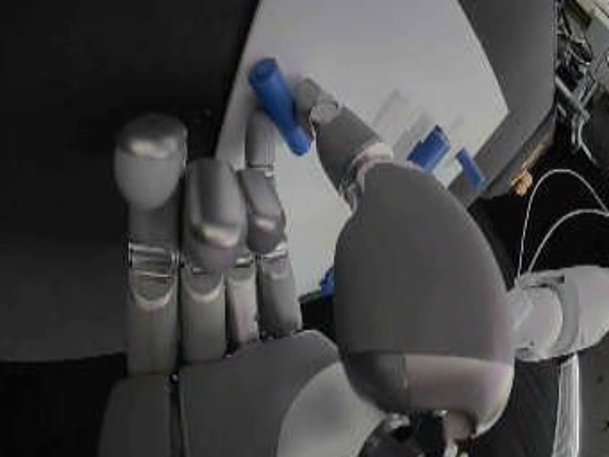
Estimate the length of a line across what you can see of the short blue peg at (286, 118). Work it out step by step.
Real span ≈ 4.8 cm
Edges: (258, 62), (303, 153)
Span in pixels = √((303 − 258)² + (153 − 62)²) = 102 px
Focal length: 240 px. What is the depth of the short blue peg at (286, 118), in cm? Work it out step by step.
Distance = focal length × real span ÷ span in pixels = 240 × 4.8 ÷ 102 = 11.3 cm
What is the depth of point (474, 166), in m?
0.239
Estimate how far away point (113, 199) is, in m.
0.123
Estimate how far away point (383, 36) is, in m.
0.119
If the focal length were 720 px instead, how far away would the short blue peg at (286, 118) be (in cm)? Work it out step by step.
Distance = focal length × real span ÷ span in pixels = 720 × 4.8 ÷ 102 = 33.9 cm
